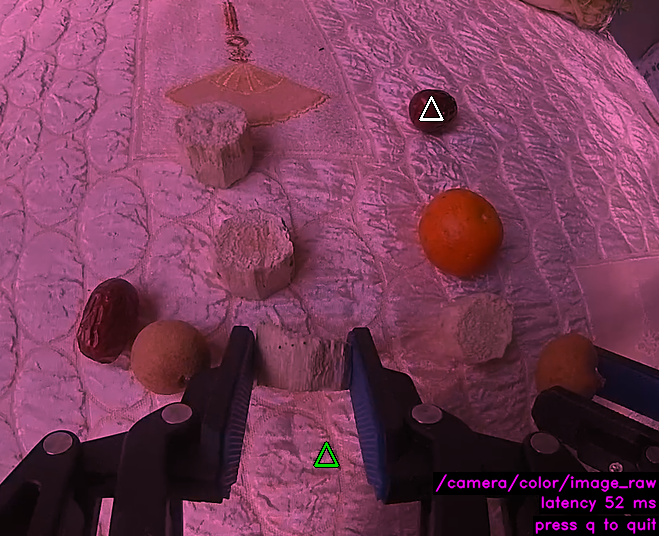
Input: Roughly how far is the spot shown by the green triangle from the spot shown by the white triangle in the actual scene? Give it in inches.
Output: 6.1
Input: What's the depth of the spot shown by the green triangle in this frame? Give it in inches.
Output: 4.9
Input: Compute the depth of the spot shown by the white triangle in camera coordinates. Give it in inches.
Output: 6.8
